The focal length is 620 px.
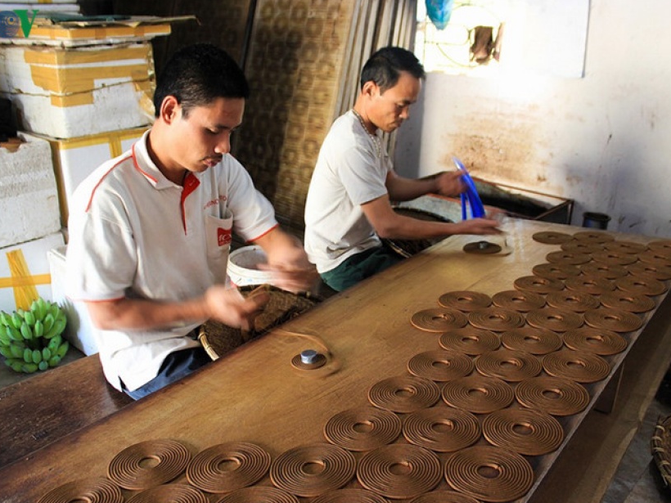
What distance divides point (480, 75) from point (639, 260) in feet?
6.69

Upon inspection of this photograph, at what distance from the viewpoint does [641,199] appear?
11.7 ft

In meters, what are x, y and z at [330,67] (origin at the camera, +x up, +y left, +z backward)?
(1.16, 0.03, -3.93)

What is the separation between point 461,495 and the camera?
122 cm

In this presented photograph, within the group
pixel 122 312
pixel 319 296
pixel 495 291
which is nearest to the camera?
pixel 122 312

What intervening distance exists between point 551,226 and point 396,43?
1.93 meters

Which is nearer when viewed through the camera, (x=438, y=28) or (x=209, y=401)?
(x=209, y=401)

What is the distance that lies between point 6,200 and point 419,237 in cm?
207

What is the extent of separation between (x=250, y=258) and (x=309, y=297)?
3.52 ft

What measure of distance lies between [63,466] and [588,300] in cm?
162

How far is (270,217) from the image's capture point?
86.6 inches

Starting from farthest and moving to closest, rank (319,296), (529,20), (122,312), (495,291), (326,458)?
(529,20) > (319,296) > (495,291) > (122,312) > (326,458)

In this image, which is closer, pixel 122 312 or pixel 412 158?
pixel 122 312

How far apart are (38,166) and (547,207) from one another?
2.95m

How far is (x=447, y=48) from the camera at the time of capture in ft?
13.7

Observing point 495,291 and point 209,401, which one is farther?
point 495,291

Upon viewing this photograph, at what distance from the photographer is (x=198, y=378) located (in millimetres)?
1586

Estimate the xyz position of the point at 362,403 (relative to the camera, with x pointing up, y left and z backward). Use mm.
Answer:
(-366, -66, -1496)

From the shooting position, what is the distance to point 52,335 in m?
3.23

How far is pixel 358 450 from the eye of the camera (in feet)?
4.37

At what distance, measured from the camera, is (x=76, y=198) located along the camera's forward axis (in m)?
1.73

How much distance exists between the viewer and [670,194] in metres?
3.47

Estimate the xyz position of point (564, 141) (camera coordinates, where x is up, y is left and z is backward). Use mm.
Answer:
(673, -1394, -3783)
